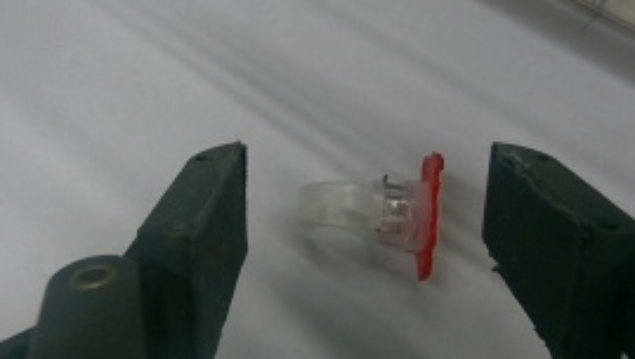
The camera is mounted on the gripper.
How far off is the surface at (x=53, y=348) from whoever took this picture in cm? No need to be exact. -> 5 cm
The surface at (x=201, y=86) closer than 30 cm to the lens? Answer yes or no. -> yes
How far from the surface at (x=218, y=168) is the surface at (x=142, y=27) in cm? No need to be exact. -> 9 cm
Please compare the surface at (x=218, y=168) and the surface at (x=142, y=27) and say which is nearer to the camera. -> the surface at (x=218, y=168)
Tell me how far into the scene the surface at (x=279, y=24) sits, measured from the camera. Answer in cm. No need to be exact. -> 15 cm
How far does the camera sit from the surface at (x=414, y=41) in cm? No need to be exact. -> 15 cm
